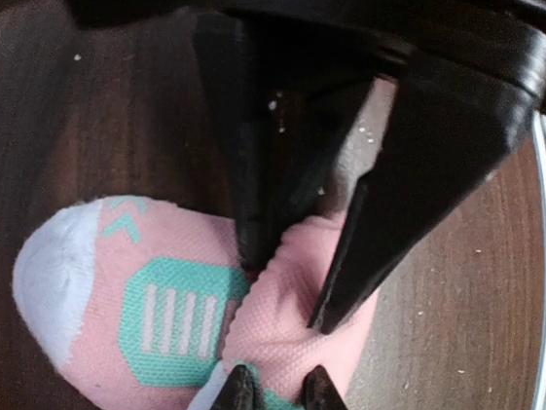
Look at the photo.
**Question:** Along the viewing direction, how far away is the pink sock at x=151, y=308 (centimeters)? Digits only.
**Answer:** 9

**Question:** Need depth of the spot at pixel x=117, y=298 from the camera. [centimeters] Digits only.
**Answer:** 9

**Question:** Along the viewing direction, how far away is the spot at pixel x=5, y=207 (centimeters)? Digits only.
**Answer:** 10

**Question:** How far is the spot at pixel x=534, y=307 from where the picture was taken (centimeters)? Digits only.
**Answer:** 16

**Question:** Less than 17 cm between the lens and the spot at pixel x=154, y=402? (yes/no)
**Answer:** yes

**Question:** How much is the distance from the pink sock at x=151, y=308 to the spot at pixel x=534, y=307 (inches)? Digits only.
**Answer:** 9

